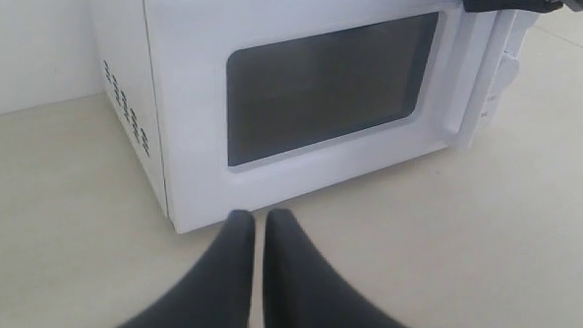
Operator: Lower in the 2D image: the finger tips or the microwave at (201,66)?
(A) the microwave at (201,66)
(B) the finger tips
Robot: (B) the finger tips
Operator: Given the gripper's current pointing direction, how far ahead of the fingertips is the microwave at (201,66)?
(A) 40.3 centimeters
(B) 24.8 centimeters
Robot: (B) 24.8 centimeters
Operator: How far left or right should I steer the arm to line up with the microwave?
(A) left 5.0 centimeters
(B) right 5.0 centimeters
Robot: (A) left 5.0 centimeters
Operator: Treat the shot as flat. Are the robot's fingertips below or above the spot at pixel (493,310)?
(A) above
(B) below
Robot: (A) above
